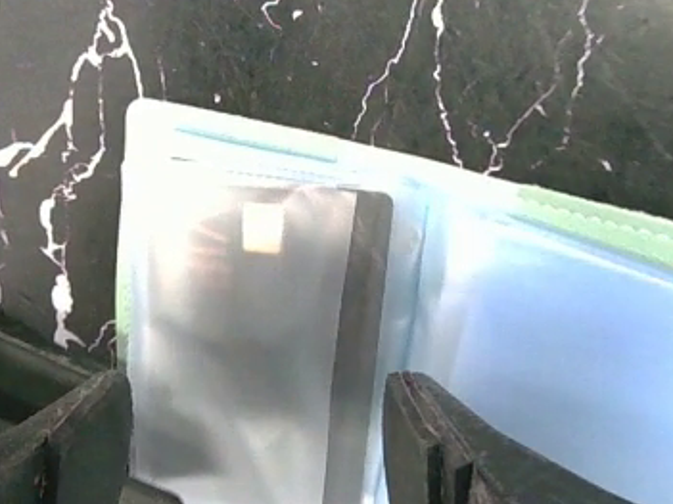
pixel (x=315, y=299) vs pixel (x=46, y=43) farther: pixel (x=46, y=43)
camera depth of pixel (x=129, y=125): 0.197 m
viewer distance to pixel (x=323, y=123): 0.175 m
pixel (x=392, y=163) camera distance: 0.167 m
